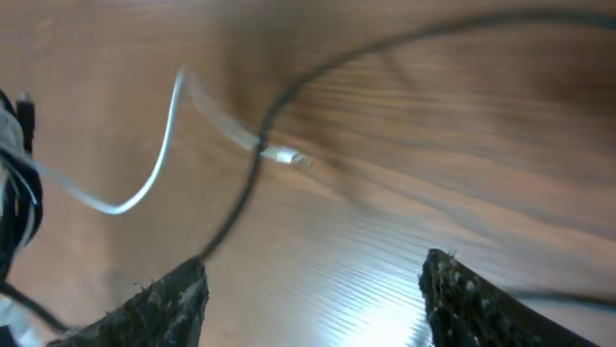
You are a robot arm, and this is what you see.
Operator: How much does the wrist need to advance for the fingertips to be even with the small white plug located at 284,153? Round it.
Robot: Approximately 20 cm.
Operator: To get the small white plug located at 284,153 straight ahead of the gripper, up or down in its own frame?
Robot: Shift down.
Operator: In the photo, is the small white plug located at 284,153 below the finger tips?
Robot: No.
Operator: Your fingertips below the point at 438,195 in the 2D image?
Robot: Yes.
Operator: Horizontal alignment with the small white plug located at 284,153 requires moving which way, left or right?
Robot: That's left.
